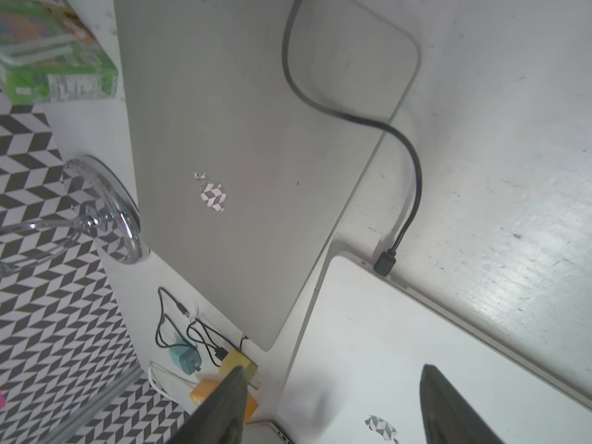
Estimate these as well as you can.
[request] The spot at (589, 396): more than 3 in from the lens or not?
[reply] Yes.
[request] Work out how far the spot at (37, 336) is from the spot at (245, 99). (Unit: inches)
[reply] 26.6
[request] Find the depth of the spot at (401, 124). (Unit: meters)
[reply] 0.130
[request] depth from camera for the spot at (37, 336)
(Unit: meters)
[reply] 0.544
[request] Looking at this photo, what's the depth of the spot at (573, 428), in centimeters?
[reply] 12.5
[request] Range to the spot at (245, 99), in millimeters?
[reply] 173
